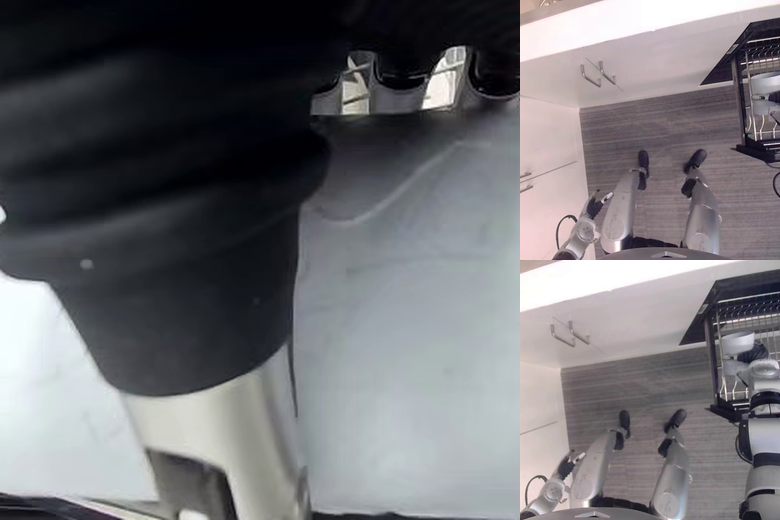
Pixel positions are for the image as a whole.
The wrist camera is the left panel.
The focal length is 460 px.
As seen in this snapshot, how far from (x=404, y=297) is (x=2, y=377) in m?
0.08

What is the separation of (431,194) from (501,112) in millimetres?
25

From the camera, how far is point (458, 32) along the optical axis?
7.0cm

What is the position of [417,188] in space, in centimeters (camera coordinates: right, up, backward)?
(3.0, 1.4, -8.5)

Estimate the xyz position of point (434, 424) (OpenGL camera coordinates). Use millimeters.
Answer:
(32, -30, -82)

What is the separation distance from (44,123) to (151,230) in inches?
0.55

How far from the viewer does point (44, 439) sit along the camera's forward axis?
0.10m

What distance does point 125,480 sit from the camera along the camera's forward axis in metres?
0.10

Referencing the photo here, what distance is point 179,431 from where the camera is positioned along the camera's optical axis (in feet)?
0.22

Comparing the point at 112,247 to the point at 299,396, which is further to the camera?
the point at 299,396

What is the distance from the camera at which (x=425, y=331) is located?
0.274ft

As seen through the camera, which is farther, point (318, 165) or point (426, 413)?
point (426, 413)

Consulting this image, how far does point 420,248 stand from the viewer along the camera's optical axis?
0.09 metres

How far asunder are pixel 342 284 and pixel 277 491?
3.8 centimetres

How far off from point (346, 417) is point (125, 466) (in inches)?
1.89

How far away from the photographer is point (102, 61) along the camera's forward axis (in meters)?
0.04

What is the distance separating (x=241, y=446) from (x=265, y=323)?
21 mm

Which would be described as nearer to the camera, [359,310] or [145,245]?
[145,245]

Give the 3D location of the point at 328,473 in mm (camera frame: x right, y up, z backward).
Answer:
(13, -41, -87)

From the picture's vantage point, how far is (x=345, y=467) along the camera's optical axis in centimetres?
8.6

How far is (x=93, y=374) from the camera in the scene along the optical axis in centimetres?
9.4
